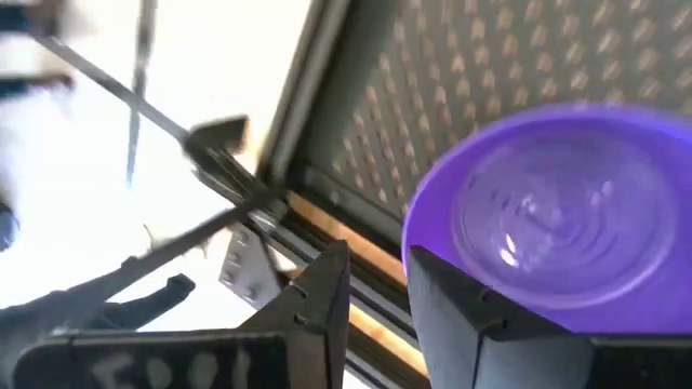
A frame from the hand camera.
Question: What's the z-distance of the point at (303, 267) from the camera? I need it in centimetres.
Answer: 22.3 centimetres.

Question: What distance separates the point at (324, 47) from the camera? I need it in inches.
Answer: I'd estimate 6.6 inches.

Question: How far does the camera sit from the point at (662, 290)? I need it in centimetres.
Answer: Approximately 13.8 centimetres.

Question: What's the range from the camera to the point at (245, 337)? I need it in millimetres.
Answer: Roughly 35 millimetres from the viewpoint.

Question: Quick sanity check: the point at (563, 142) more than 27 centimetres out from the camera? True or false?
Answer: false

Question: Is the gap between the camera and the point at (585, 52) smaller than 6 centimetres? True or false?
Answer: false

